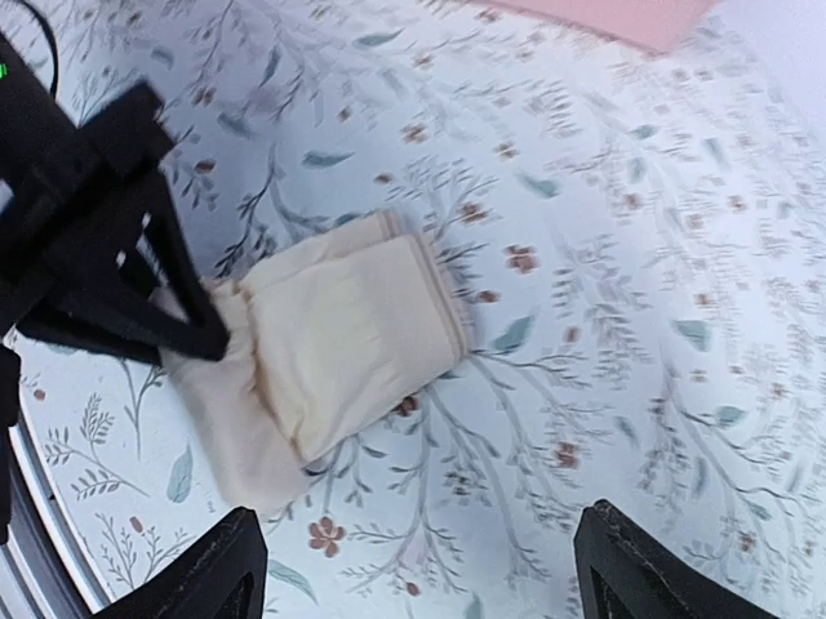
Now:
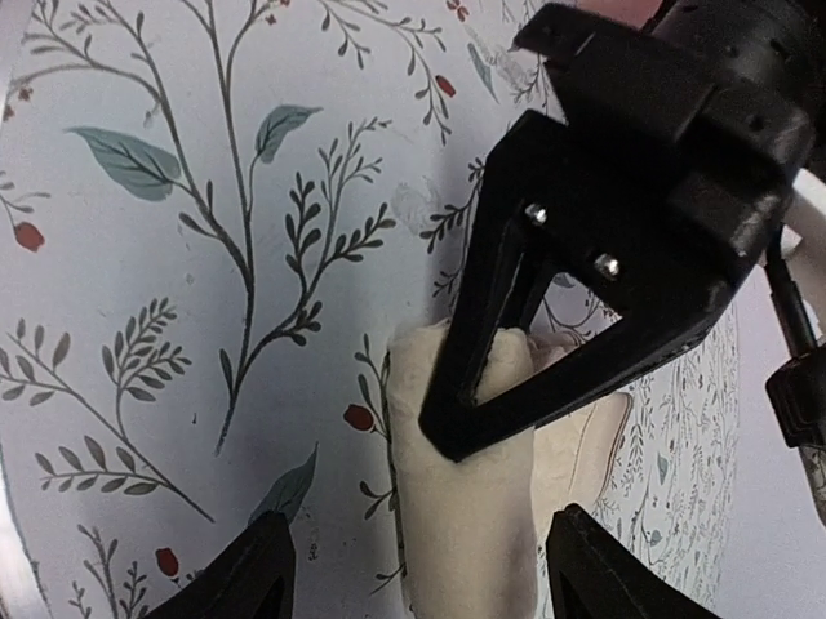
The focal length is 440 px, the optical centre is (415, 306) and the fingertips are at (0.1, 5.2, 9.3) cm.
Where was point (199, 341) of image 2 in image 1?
[114, 405]
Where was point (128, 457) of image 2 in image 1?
[103, 473]
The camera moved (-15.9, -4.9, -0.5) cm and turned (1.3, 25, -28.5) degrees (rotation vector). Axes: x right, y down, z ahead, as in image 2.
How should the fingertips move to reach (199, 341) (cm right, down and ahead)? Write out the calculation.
Same point in image 1: (114, 405)
Lens distortion: too large to triangulate
Estimated depth ≈ 10.1 cm
Right of the camera ≈ -5.4 cm
Down from the camera ≈ 0.9 cm
Offset = (right, down, depth) - fingertips = (-5.4, 0.9, 10.1) - (0.1, 5.2, 9.3) = (-5.5, -4.3, 0.8) cm
Is that point where the fingertips would close? no
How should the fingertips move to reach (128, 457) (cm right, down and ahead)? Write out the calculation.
Same point in image 1: (103, 473)
Lens distortion: too large to triangulate
Estimated depth ≈ 8.6 cm
Right of the camera ≈ -6.9 cm
Down from the camera ≈ 3.6 cm
Offset = (right, down, depth) - fingertips = (-6.9, 3.6, 8.6) - (0.1, 5.2, 9.3) = (-7.0, -1.6, -0.7) cm
Is that point where the fingertips would close? no
